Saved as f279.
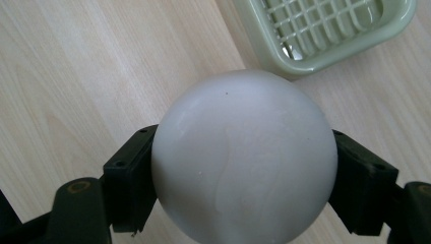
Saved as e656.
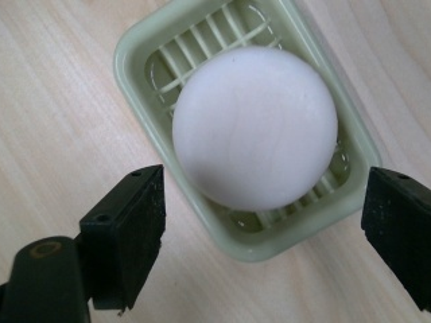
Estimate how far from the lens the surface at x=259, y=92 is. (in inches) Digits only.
4.1
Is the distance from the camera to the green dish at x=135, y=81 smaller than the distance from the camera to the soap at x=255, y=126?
no
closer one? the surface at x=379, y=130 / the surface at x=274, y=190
surface at x=274, y=190
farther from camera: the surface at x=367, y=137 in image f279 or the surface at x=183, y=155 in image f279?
surface at x=367, y=137 in image f279
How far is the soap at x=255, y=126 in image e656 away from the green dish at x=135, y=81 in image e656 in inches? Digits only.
2.4
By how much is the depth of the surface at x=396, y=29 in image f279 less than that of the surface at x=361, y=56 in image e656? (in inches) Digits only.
1.0
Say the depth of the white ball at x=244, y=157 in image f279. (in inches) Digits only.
2.6
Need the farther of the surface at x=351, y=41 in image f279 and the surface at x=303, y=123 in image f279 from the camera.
surface at x=351, y=41 in image f279
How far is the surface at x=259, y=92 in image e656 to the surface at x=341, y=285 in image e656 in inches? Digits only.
5.0
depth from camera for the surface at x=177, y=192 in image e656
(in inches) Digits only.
6.7
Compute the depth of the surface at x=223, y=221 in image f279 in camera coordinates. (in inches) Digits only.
2.8
